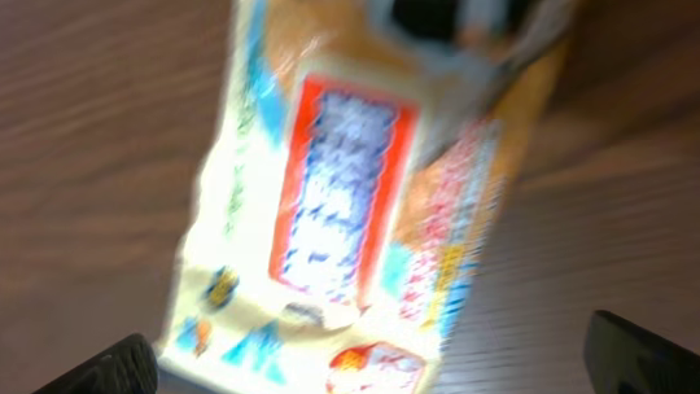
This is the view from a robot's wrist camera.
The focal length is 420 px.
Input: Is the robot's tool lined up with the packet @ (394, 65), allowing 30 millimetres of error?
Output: no
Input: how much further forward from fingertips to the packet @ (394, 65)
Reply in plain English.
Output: To be level with the packet @ (394, 65), the gripper must still advance 7.2 centimetres.
